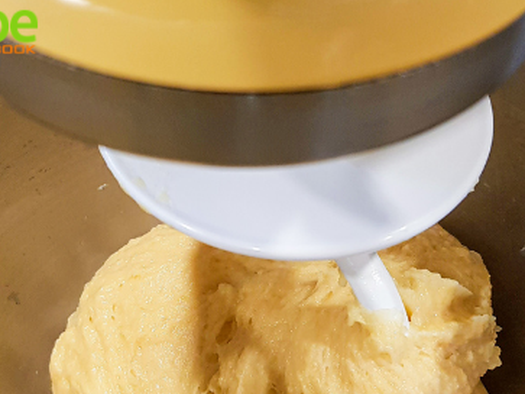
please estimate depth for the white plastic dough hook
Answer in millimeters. 234 mm
